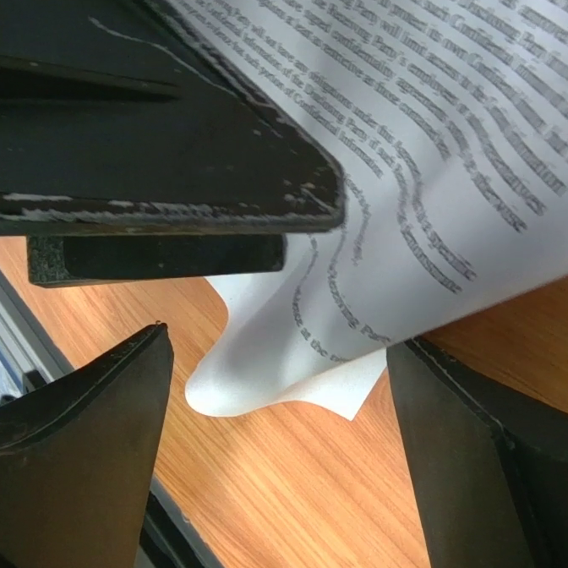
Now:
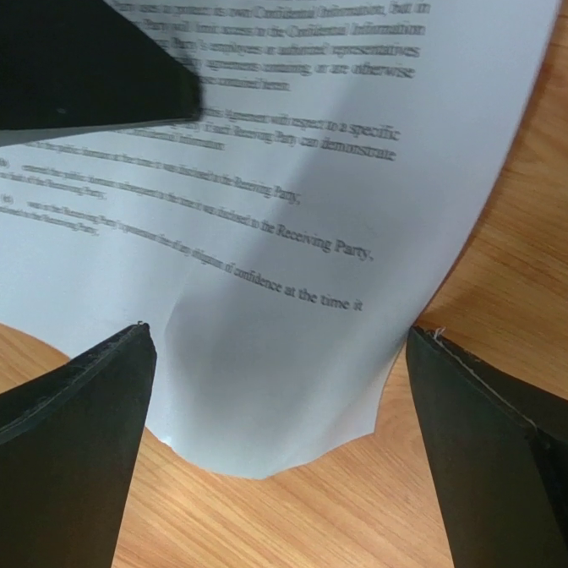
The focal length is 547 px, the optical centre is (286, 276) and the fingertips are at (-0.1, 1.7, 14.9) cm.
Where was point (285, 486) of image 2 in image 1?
[317, 459]
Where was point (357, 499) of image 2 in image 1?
[376, 479]
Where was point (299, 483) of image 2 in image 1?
[328, 458]
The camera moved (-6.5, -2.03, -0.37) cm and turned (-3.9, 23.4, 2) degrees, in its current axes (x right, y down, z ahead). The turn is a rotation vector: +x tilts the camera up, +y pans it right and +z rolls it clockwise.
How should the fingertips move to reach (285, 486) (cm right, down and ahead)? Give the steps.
Same point in image 1: (317, 459)
Lens distortion: small
With the camera's turn undone = (317, 459) rotated by (3.9, -23.4, -2) degrees = (93, 430)
Parallax in x = 93 - 285 = -192 px
Pixels from centre = 93 - 286 = -193 px
Depth = (focal length × move right - pixels from centre × move ahead) / parallax = (547 × (-6.5) - (-193) × (-0.37)) / (-192) = (-3555.5 - 71.41) / (-192) = -3626.91 / (-192) = 18.9 cm
Right of the camera = (x - centre x) × depth / focal length = (285 - 286) × 18.9 / 547 = 0.0 cm
Down from the camera = (y - centre y) × depth / focal length = (486 - 276) × 18.9 / 547 = 7.3 cm
From the fingertips = (right, down, depth) - fingertips = (0.0, 7.3, 18.9) - (-0.1, 1.7, 14.9) = (0.1, 5.6, 4.0) cm
Between the fingers? no
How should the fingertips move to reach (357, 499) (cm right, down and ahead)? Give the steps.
Same point in image 1: (376, 479)
Lens distortion: small
With the camera's turn undone = (376, 479) rotated by (3.9, -23.4, -2) degrees = (156, 441)
Parallax in x = 156 - 357 = -201 px
Pixels from centre = 156 - 286 = -130 px
Depth = (focal length × move right - pixels from centre × move ahead) / parallax = (547 × (-6.5) - (-130) × (-0.37)) / (-201) = (-3555.5 - 48.1) / (-201) = -3603.6 / (-201) = 17.9 cm
Right of the camera = (x - centre x) × depth / focal length = (357 - 286) × 17.9 / 547 = 2.3 cm
Down from the camera = (y - centre y) × depth / focal length = (499 - 276) × 17.9 / 547 = 7.3 cm
From the fingertips = (right, down, depth) - fingertips = (2.3, 7.3, 17.9) - (-0.1, 1.7, 14.9) = (2.4, 5.6, 3.0) cm
Between the fingers? no
